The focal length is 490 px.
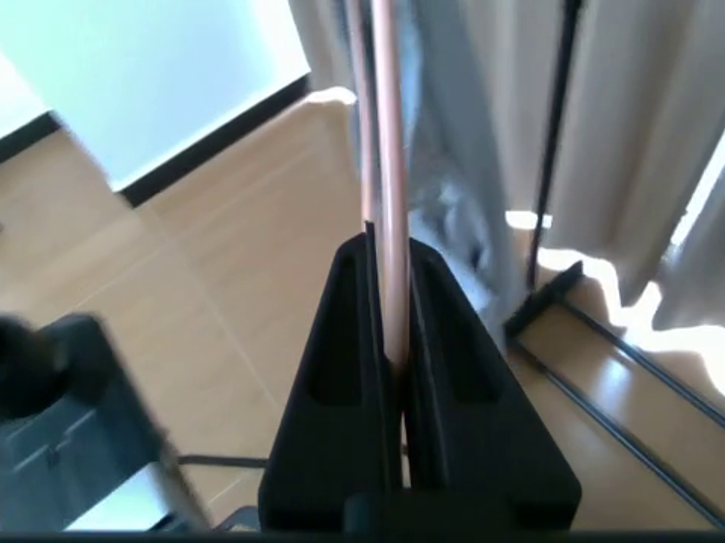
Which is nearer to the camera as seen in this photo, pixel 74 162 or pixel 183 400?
pixel 183 400

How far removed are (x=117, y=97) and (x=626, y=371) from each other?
1597mm

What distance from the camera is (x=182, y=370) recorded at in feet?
4.243

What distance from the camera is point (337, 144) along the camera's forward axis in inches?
63.69

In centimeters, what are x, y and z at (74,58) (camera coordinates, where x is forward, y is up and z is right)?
(136.8, 61.2, -82.4)

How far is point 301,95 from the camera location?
5.916 ft

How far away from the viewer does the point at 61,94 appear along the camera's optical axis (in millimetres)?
1396

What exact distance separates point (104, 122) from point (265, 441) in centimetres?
113.2

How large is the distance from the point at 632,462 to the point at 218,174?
145.5 cm

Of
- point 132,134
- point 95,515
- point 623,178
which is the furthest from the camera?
point 132,134

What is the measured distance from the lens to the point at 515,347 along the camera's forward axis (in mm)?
1094

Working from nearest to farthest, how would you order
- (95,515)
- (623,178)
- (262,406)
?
1. (95,515)
2. (623,178)
3. (262,406)

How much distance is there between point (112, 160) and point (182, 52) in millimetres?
431

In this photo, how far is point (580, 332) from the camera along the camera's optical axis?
1.074 meters

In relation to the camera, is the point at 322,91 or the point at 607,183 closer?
the point at 607,183

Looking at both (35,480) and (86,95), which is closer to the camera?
(35,480)

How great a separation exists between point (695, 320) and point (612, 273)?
177 mm

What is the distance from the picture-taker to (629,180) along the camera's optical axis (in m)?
0.845

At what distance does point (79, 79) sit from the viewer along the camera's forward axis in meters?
1.408

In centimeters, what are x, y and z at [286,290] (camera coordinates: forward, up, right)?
(135.5, -5.3, -21.3)

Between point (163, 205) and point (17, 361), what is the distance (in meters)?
1.370

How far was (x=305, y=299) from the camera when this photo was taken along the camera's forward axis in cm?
132.4

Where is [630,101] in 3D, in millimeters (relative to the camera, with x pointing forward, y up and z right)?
(741, 255, 402)
